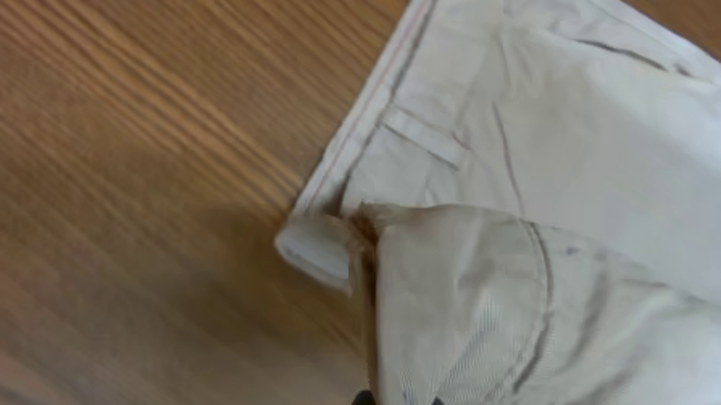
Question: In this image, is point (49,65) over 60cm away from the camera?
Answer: No

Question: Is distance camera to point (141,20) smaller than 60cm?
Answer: Yes

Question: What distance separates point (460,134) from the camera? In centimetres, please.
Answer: 31.9

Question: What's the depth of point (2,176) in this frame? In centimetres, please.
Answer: 27.6

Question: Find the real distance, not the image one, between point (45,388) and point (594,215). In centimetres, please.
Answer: 32.5

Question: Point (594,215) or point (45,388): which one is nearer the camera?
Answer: point (45,388)

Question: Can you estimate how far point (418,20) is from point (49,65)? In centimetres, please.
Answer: 20.3

